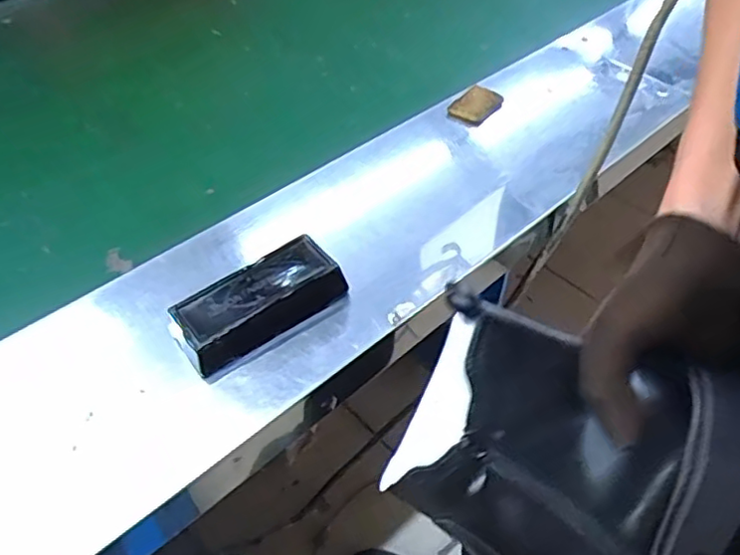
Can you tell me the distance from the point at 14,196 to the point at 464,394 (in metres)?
0.616

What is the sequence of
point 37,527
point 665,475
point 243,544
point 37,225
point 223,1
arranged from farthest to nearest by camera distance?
1. point 223,1
2. point 243,544
3. point 37,225
4. point 37,527
5. point 665,475

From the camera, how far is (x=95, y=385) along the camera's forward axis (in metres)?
0.524

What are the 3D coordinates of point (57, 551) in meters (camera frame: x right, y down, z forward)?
(-0.218, 0.191, 0.435)

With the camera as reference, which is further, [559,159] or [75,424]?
[559,159]

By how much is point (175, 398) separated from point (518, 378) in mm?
320

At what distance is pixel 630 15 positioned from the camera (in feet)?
3.411

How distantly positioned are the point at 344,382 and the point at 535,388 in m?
0.265

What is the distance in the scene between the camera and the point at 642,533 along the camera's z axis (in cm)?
32.3

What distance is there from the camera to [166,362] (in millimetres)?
551

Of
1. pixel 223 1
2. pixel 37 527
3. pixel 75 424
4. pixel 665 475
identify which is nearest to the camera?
pixel 665 475

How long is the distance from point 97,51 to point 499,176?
77.4cm

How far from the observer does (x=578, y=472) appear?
1.070ft

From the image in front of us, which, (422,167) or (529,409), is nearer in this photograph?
(529,409)

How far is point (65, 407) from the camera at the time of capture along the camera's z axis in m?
0.509

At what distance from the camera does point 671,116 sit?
2.682 ft

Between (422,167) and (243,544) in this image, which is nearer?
(422,167)

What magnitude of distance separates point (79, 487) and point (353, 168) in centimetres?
43.5

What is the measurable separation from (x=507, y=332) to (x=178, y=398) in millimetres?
317

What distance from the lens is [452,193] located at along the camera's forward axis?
2.390 ft

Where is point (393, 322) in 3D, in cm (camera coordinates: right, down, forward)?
(2.2, 4.3, 59.3)

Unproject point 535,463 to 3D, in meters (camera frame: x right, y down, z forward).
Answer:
(0.086, 0.097, 0.325)

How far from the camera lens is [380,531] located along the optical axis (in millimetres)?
1166
